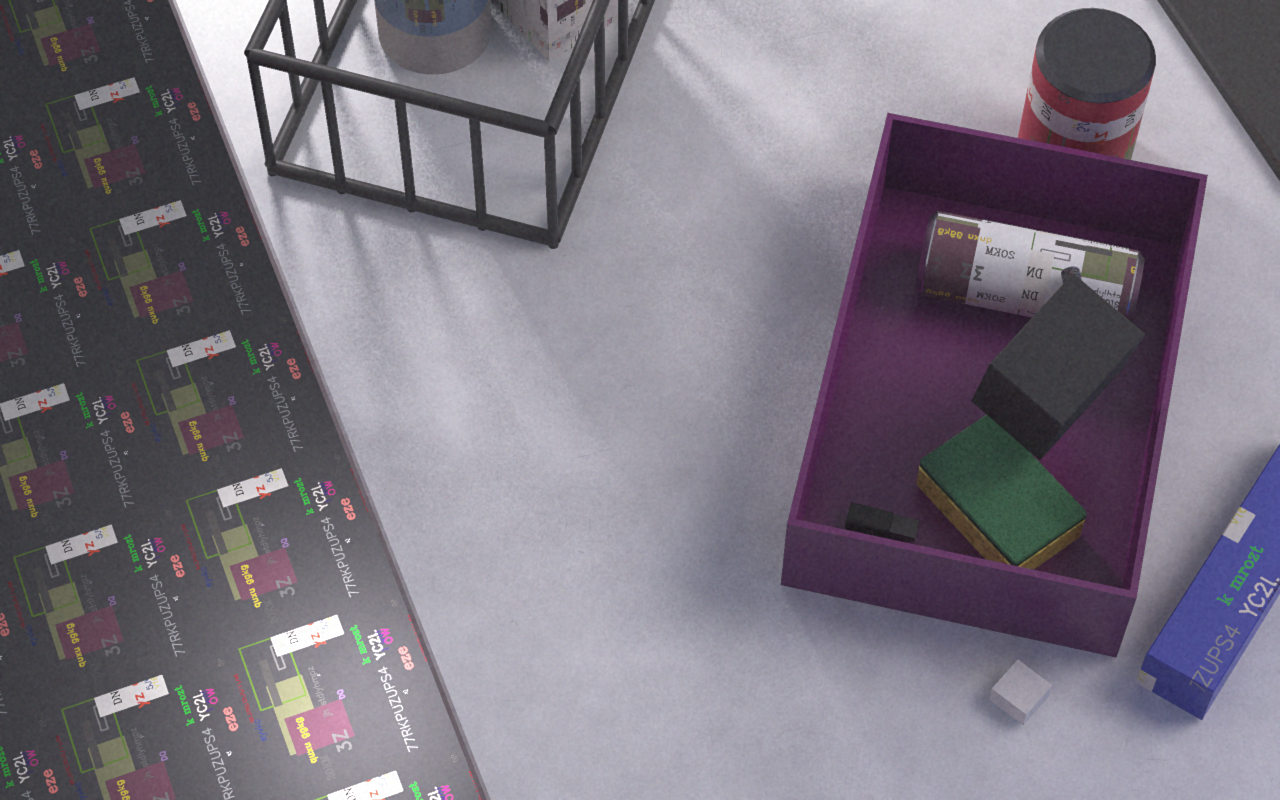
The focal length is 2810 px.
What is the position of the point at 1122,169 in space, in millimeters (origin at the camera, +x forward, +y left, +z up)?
(1733, -297, 142)

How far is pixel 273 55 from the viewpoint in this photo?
1705mm

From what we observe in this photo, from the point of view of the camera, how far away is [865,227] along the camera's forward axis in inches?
67.05

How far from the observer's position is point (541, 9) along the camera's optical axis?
182.3cm

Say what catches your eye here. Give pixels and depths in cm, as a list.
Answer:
- can (1019, 266): 171.6 cm
- sponge (1000, 496): 165.6 cm

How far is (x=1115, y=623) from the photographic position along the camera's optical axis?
160.3cm

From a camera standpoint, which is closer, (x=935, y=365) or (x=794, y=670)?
(x=794, y=670)

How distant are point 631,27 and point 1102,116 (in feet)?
1.077

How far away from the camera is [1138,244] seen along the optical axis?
70.27 inches

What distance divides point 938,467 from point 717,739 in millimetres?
211

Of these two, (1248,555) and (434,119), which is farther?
(434,119)

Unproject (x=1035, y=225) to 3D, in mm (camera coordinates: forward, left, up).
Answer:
(1792, -252, 111)

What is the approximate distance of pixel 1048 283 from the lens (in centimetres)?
171.4

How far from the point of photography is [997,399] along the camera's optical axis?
162.1cm

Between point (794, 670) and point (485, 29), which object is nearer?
point (794, 670)

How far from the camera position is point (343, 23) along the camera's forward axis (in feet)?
6.124

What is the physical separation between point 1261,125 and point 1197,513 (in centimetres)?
28.9

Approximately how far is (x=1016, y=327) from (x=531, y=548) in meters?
0.337
